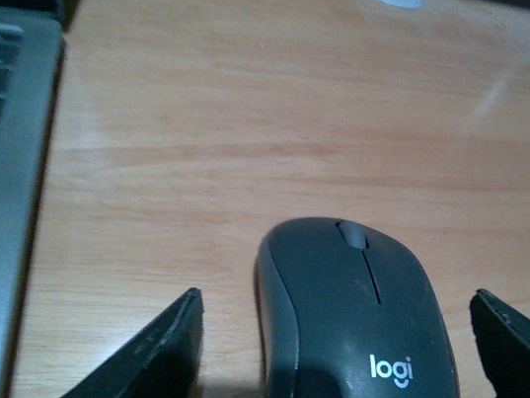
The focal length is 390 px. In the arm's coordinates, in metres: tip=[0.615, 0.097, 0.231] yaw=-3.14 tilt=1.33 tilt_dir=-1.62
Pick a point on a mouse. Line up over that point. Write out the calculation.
Mouse: at (355, 341)
Going straight down, the gripper lands at: (318, 329)
Offset right in the picture ~ 0.010 m
Offset up in the picture ~ -0.004 m
Picture right, in the arm's axes = (cos(yaw), sin(yaw)) = (cos(-3.14), sin(-3.14)) = (-1.000, -0.002)
Picture up, in the arm's axes = (-sin(yaw), cos(yaw)) = (0.002, -1.000)
Move = offset right * picture right + offset up * picture up = 0.010 * (-1.000, -0.002) + (-0.004) * (0.002, -1.000) = (-0.010, 0.004) m
New position = tip + move = (0.615, 0.097) + (-0.010, 0.004) = (0.605, 0.101) m
Distance to move = sqrt((-0.010)**2 + 0.004**2) = 0.011 m
Lined up to begin with (within 0.02 m)? 0.011 < 0.02, so yes
